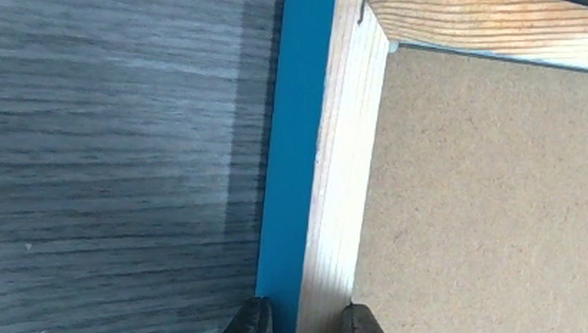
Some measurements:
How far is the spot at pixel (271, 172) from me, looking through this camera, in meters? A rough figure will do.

Roughly 0.14 meters

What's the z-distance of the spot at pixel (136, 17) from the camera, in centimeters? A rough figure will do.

Roughly 12 centimeters

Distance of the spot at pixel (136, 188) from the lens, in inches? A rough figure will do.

Roughly 5 inches

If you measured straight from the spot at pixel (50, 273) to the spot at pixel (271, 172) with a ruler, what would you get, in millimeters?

Roughly 51 millimeters

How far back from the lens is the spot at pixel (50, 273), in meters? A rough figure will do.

Roughly 0.12 meters

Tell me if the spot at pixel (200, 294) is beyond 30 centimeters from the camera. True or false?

False

